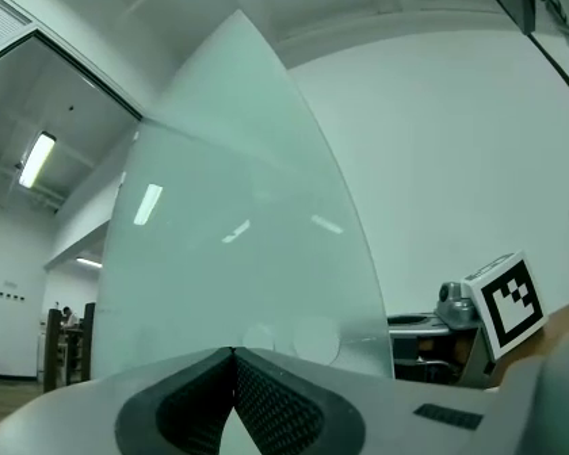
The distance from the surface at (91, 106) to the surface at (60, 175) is 143 centimeters.
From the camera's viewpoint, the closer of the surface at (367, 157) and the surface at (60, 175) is the surface at (367, 157).
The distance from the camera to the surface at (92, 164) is 223 centimeters.
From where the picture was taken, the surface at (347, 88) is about 98 centimeters away.
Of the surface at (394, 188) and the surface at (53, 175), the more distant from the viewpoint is the surface at (53, 175).
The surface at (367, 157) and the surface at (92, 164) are 357 centimeters apart.
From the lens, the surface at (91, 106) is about 169 centimeters away.
